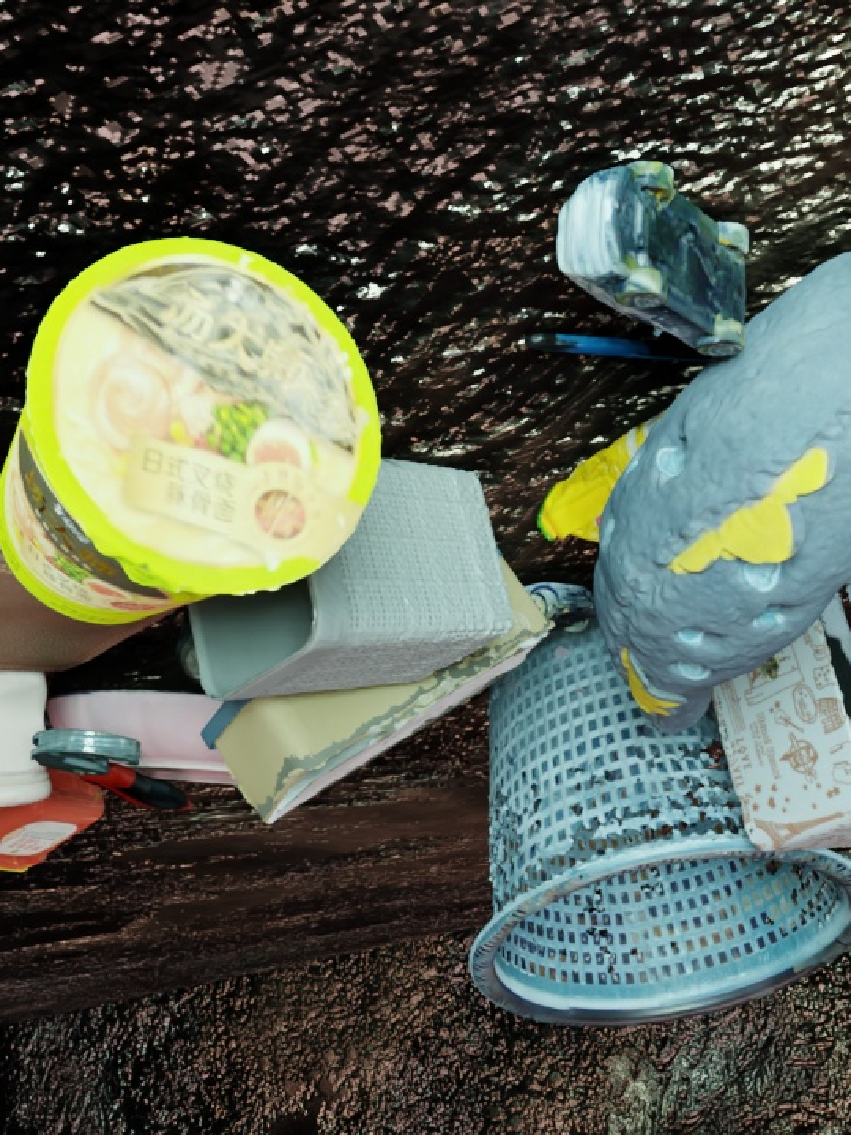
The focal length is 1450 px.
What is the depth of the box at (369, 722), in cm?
71.6
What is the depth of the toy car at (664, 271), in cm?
46.3
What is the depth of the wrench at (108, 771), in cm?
78.8
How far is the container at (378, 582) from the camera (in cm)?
62.5
